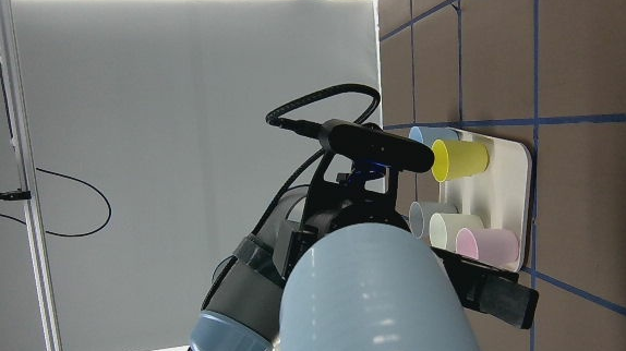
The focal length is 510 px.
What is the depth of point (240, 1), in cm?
202.5
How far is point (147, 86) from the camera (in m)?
2.000
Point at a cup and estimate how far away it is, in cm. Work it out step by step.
Pixel: (459, 159)
Opposite edges: (460, 141), (460, 177)
Span in pixels = 177 - 141 = 36 px
True span ~ 6.5 cm
Distance from the camera = focal length * true span / span in pixels = 510 * 6.5 / 36 = 92.1 cm
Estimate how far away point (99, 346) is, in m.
2.150
